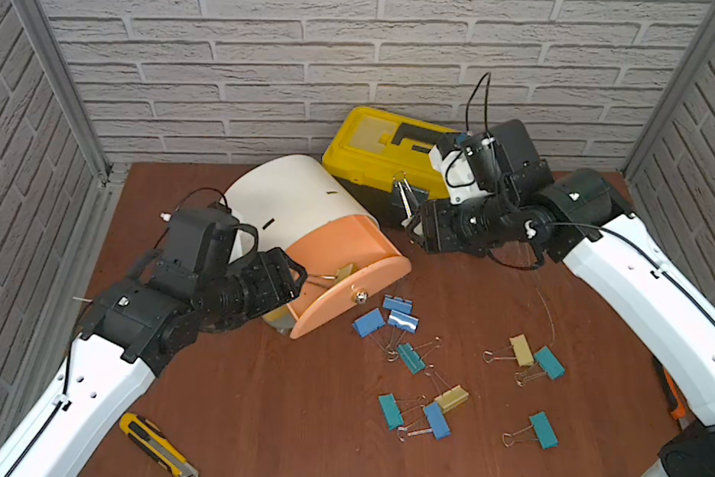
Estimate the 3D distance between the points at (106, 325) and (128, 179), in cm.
80.4
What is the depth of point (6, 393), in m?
0.934
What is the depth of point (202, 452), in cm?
85.3
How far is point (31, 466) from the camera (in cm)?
41.6
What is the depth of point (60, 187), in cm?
110.3
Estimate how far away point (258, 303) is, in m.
0.638
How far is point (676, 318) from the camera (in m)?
0.458
